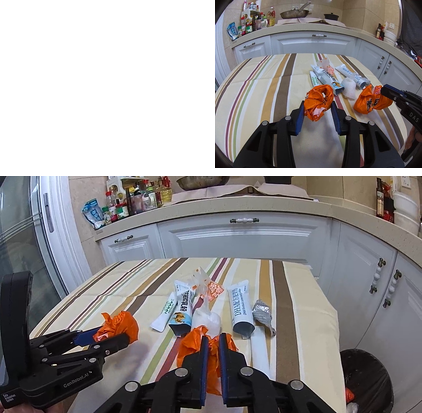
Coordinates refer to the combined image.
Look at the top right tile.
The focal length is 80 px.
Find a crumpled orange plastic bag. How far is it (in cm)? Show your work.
Location: (318, 98)
Opposite edges: (304, 115), (331, 86)
Span in pixels = √((331 − 304)² + (115 − 86)²) = 40 px
Real span ≈ 5.7 cm
Depth = focal length × real span ÷ span in pixels = 80 × 5.7 ÷ 40 = 11.4 cm
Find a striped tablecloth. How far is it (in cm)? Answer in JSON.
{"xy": [260, 84], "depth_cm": 20.7}
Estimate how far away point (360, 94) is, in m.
0.147
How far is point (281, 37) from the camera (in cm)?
49.0
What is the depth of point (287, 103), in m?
0.171
